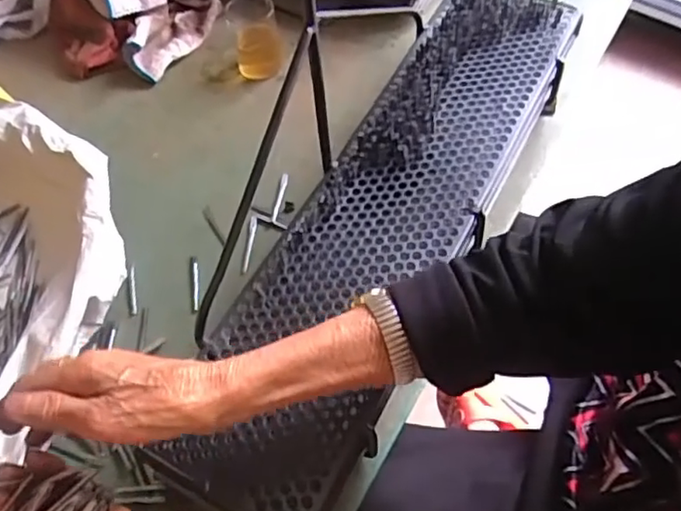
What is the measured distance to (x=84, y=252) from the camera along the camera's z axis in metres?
0.530

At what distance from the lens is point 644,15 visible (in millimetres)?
1387

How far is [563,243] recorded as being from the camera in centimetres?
37.1

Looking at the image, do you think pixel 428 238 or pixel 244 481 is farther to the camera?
pixel 428 238

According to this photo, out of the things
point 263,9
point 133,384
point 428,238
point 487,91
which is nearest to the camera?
point 133,384

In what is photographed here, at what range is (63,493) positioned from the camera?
1.214 ft

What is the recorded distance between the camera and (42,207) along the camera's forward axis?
63.0 centimetres

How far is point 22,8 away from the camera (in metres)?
0.825

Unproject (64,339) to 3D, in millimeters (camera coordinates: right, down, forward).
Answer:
(-224, 68, 488)

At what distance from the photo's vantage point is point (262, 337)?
48.4 cm

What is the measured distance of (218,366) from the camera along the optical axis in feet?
1.214

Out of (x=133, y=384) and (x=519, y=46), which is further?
(x=519, y=46)

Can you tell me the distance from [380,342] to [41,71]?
0.645 m

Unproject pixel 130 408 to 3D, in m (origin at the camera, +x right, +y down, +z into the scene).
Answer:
(-0.122, 0.088, 0.350)

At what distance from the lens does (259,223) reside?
623mm

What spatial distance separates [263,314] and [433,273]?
6.50 inches

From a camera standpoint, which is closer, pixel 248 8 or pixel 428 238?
pixel 428 238

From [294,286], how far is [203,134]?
0.947 feet

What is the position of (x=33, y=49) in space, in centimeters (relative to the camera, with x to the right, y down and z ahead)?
(-41.9, -28.1, 81.6)

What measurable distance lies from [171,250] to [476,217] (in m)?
0.303

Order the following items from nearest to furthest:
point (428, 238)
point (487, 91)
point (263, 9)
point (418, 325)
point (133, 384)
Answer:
point (133, 384) → point (418, 325) → point (428, 238) → point (487, 91) → point (263, 9)

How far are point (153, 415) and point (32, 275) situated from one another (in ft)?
1.100

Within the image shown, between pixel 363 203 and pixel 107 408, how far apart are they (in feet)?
0.936
